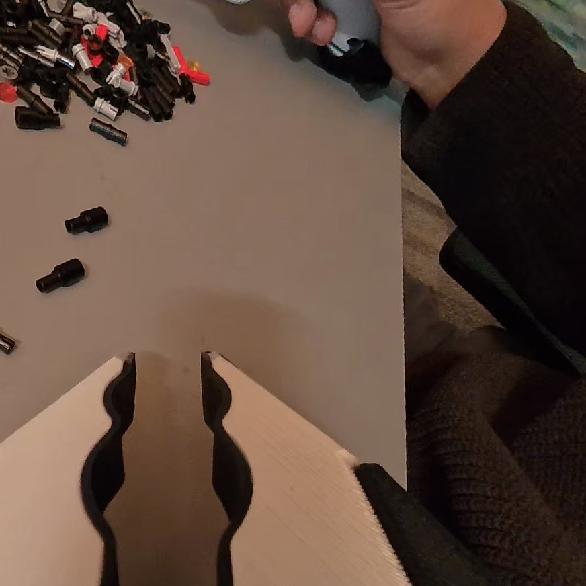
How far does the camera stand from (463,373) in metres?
0.299

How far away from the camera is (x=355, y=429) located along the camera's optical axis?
0.725 feet

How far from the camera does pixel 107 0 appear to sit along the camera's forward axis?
0.940ft

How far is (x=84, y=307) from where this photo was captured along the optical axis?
0.186 m

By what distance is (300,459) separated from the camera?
95 millimetres

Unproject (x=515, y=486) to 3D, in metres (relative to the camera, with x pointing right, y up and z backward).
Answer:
(0.085, -0.078, -0.224)

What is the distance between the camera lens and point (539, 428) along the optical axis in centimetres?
26.7

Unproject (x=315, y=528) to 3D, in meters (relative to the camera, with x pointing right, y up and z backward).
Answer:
(0.003, -0.036, -0.079)

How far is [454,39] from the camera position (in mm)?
338

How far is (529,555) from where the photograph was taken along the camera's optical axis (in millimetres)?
198

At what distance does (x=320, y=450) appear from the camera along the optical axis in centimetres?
9.9
